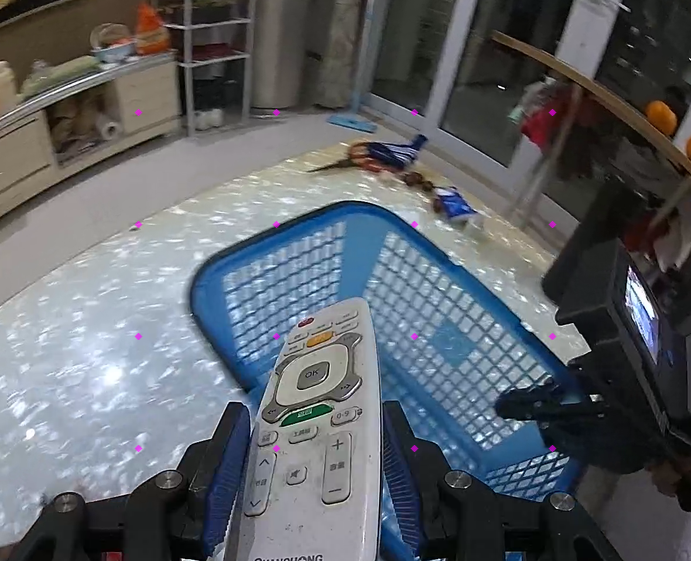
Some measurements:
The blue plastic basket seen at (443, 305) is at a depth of 11.1 inches.
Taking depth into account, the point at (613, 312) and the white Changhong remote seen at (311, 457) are 6.0 inches apart.
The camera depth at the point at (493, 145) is 68.8 inches.
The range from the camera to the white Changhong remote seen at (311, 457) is 3.7 inches.
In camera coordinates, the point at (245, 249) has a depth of 9.5 inches.
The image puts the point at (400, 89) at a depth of 78.2 inches.
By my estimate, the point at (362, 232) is 11.8 inches from the camera.
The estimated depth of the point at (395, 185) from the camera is 23.7 inches.
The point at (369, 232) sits 11.8 inches from the camera.
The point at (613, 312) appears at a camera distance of 5.5 inches.
